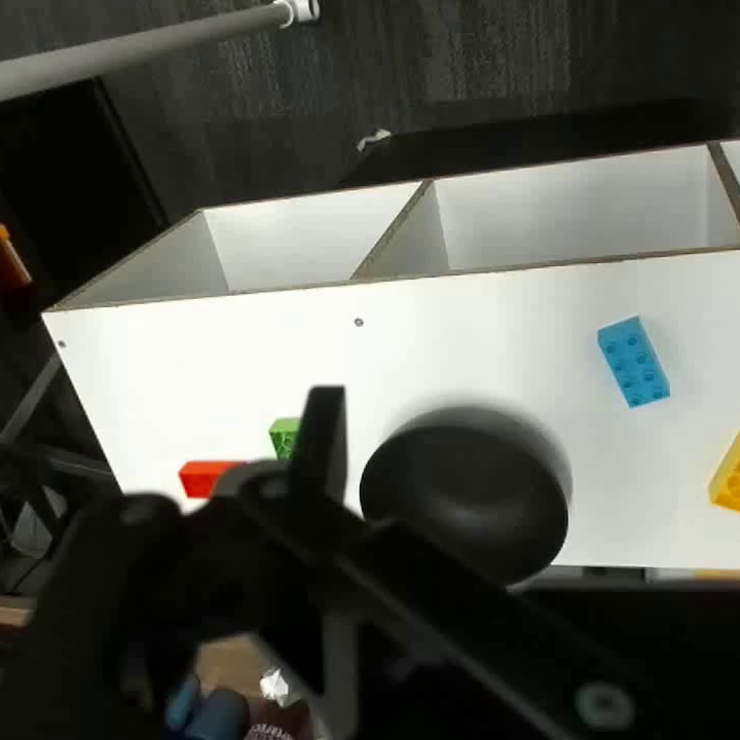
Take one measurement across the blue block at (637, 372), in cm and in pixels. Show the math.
Actual size ≈ 6.6 cm
Opposite edges: (616, 324), (651, 402)
Size in the image = √((651 − 616)² + (402 − 324)²) = 85 px
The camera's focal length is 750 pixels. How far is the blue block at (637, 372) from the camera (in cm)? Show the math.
Distance from the camera = focal length × actual size / size in the image = 750 × 6.6 / 85 = 58.2 cm
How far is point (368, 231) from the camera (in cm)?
87.1
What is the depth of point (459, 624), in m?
0.08
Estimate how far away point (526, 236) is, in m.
0.82
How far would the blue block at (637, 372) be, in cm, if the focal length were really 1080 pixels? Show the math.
Distance from the camera = focal length × actual size / size in the image = 1080 × 6.6 / 85 = 83.9 cm
